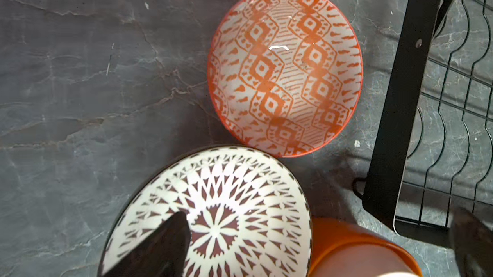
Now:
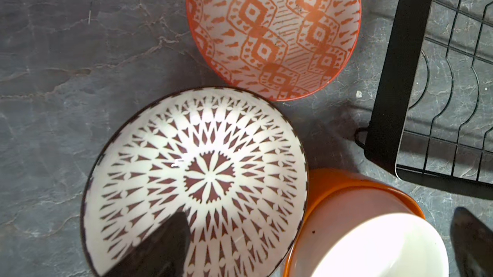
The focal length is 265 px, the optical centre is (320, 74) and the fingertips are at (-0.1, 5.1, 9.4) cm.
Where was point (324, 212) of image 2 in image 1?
[326, 269]
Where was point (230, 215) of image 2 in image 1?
[232, 270]
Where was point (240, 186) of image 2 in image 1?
[243, 240]
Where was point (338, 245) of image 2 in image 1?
out of view
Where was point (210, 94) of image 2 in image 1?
[224, 153]
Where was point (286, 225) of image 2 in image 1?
out of view
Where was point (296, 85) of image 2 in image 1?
[301, 140]
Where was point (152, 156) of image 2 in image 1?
[163, 211]
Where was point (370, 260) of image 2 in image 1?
out of view
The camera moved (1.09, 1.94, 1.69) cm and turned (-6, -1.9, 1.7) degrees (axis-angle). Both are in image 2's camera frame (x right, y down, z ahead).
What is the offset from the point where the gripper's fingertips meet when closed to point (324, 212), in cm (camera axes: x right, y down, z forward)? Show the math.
In image 1: (326, 269)
Lens distortion: small, but non-square pixels can throw off triangulation
Depth by eye ≈ 17.9 cm
Right of the camera ≈ 0.3 cm
Down from the camera ≈ 8.7 cm
Offset = (right, down, depth) - fingertips = (0.3, 8.7, 17.9) - (-0.1, 5.1, 9.4) = (0.4, 3.6, 8.5) cm
Between the fingers? no
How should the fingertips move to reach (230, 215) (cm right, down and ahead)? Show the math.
In image 1: (232, 270)
Lens distortion: small
Corrected for the turn = (232, 270) rotated by (6, 1.9, -1.7) degrees = (252, 231)
Disparity in x = 252 - 230 = 22 px
Pixels from centre = 252 - 320 = -68 px
Depth = (focal length × move right - pixels from centre × move ahead) / disparity = (265 × 1.09 - (-68) × 1.69) / 22 = (288.85 - (-114.92)) / 22 = 403.77 / 22 = 18.4 cm
Right of the camera ≈ -6.3 cm
Down from the camera ≈ 9.2 cm
Offset = (right, down, depth) - fingertips = (-6.3, 9.2, 18.4) - (-0.1, 5.1, 9.4) = (-6.2, 4.1, 9.0) cm
Between the fingers? no
